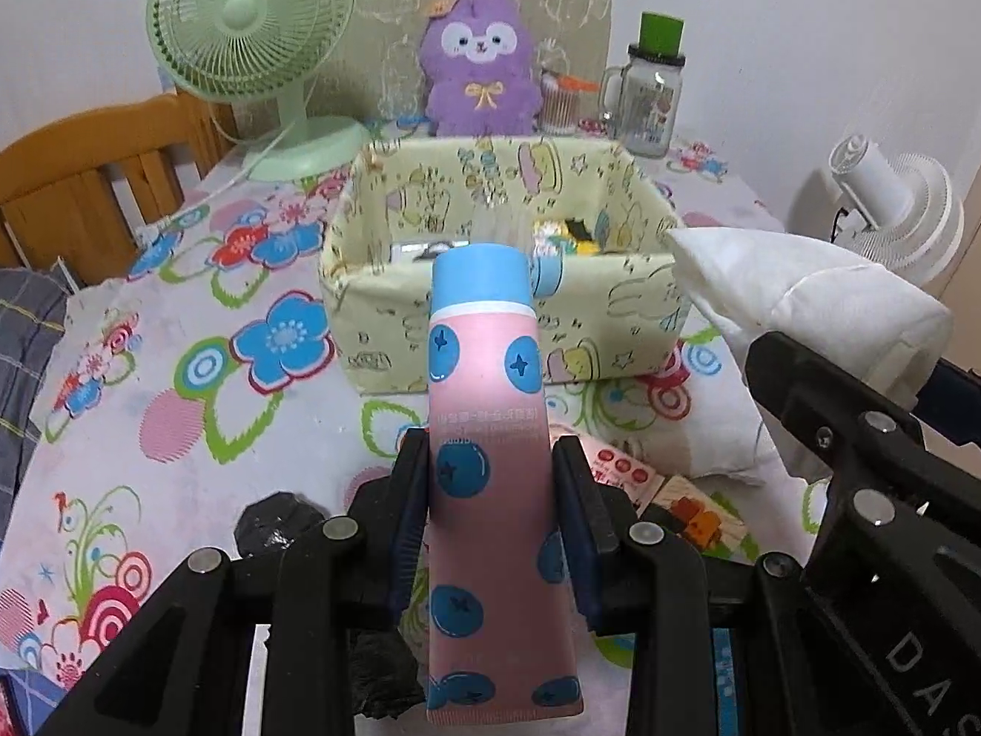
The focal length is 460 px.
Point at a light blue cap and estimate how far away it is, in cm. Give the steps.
Location: (477, 271)
Opposite edges: (432, 279), (529, 273)
Size in the image = sqrt((529 - 432)^2 + (279 - 273)^2) = 97 px
Physical size: about 2.6 cm
Depth = focal length * physical size / size in the image = 460 * 2.6 / 97 = 12.3 cm
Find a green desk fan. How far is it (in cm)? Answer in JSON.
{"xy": [250, 0], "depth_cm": 29.1}
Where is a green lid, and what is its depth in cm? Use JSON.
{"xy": [658, 30], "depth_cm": 42.4}
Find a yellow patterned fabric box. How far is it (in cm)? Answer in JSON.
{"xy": [613, 311], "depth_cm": 23.4}
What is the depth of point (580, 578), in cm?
7.4
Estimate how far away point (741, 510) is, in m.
0.217
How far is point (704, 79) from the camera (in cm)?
57.8
